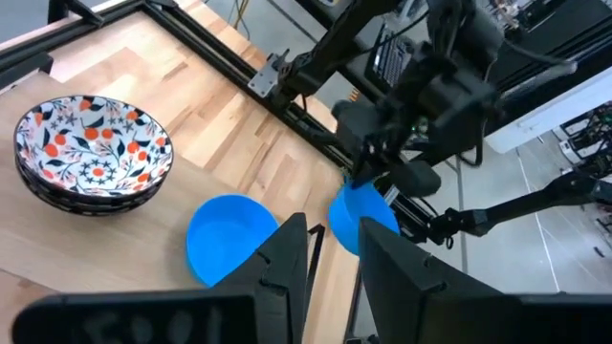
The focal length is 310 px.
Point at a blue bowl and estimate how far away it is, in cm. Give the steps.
Location: (232, 225)
Opposite edges: (189, 265), (255, 201)
Apparent size = sqrt((255 - 189)^2 + (265 - 201)^2) = 92 px
Physical size ≈ 11.4 cm
Distance from the camera = focal length * physical size / apparent size = 310 * 11.4 / 92 = 38.4 cm
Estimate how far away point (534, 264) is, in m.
3.342
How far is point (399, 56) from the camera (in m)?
1.256
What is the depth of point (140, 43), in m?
0.643
